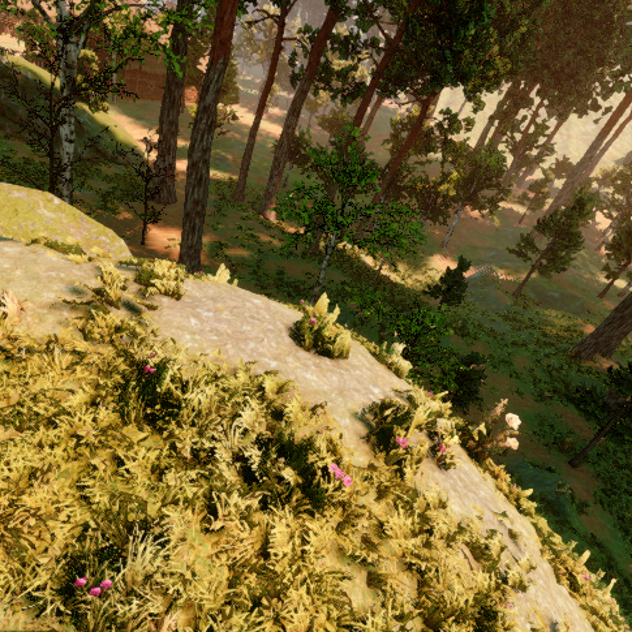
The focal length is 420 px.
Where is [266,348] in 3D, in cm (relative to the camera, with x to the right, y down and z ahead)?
(-52, 35, 429)

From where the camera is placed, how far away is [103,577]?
2000 millimetres

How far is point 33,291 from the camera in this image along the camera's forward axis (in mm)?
3718

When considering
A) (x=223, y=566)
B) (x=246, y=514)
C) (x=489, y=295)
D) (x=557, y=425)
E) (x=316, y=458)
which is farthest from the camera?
(x=489, y=295)

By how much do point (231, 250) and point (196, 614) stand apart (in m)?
22.4

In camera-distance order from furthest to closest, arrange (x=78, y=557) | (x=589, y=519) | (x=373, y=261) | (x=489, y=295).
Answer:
(x=373, y=261) → (x=489, y=295) → (x=589, y=519) → (x=78, y=557)

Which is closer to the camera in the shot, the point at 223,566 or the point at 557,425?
the point at 223,566

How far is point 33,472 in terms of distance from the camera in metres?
2.37

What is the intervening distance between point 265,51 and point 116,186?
173 ft

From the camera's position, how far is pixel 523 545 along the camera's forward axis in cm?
419

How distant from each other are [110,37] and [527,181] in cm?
6654

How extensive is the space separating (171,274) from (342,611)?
3643mm

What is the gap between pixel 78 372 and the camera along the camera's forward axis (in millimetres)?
3030

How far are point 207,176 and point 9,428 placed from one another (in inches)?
668

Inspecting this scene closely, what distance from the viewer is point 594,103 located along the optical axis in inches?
2106

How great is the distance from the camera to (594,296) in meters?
36.2

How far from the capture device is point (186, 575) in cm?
226

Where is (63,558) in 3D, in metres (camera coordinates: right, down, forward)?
(-1.36, 1.31, 2.13)

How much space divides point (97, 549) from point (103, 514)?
0.18 m

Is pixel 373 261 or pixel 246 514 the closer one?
pixel 246 514

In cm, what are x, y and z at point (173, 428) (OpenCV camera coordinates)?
(-104, 83, 297)

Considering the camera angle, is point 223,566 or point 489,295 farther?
point 489,295

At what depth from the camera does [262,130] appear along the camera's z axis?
194ft
